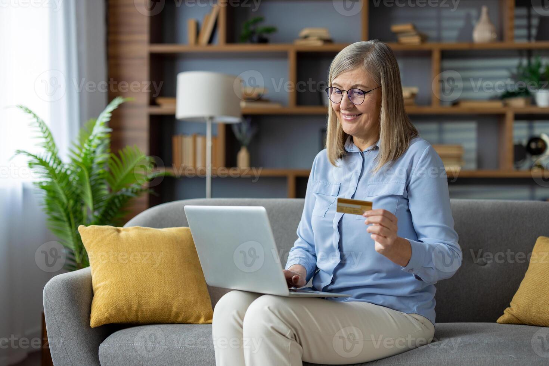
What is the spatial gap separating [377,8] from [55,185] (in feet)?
8.42

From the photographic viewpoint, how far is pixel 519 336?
5.41ft

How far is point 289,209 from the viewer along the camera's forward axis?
2.21 metres

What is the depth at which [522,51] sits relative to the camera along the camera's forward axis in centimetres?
392

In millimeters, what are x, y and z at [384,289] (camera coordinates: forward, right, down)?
(1542, 308, 298)

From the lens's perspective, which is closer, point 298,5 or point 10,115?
point 10,115

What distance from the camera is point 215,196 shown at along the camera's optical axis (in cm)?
416

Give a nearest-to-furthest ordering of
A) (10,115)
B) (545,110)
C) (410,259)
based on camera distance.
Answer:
(410,259)
(10,115)
(545,110)

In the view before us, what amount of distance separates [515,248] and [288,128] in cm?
229

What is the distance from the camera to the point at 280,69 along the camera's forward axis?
412cm

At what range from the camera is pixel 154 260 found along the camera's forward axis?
1920 millimetres

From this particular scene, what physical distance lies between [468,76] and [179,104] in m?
2.08

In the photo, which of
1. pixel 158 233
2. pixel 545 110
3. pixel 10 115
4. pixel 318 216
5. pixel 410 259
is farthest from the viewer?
pixel 545 110

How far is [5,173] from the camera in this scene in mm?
2844

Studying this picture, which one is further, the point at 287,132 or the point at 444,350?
the point at 287,132

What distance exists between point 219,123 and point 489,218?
2.21 m

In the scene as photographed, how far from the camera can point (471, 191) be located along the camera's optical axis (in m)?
3.96

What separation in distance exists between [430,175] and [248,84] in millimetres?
2718

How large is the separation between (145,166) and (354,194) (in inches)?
75.1

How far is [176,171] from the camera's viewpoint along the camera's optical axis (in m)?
3.87

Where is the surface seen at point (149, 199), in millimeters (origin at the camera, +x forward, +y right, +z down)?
(3918, -885, 121)

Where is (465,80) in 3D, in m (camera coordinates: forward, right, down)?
(3.96, 1.37, -0.73)
